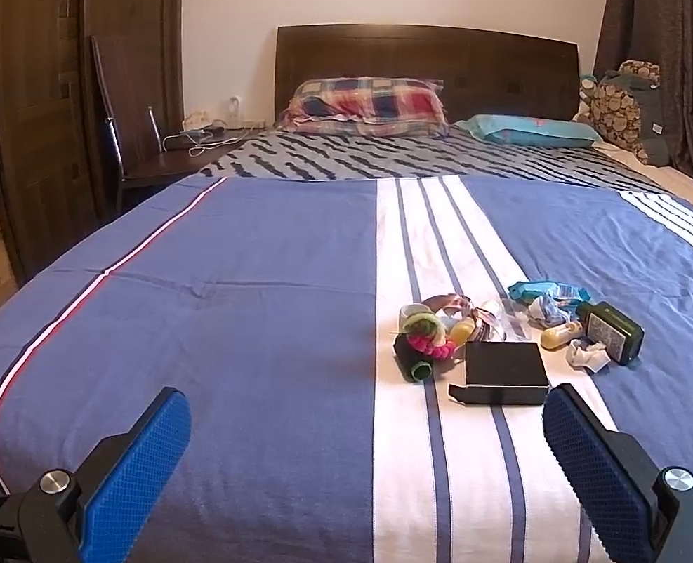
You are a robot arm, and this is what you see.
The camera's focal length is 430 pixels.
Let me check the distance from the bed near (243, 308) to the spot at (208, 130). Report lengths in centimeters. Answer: 175.5 centimetres
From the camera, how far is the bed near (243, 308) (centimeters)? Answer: 49.0 centimetres
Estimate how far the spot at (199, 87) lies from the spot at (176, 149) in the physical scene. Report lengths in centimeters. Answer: 48.1 centimetres
